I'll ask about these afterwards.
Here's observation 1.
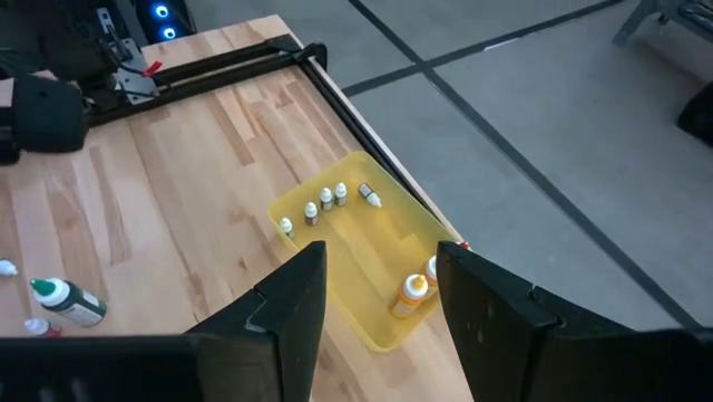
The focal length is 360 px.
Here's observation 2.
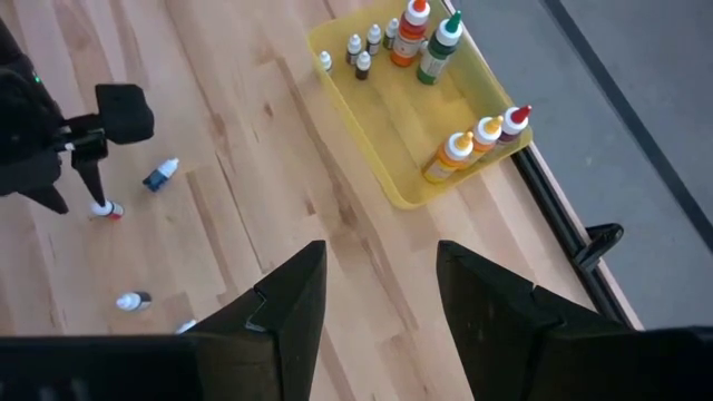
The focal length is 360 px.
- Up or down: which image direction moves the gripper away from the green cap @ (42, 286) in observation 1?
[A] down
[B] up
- B
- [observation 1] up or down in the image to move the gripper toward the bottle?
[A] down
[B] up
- A
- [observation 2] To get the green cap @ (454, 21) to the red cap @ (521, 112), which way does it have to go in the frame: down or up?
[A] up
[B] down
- B
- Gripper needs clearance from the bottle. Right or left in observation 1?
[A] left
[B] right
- B
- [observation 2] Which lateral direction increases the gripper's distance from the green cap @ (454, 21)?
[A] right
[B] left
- B
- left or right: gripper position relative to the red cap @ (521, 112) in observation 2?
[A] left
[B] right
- A
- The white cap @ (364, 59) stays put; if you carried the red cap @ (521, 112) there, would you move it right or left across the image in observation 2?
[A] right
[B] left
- B
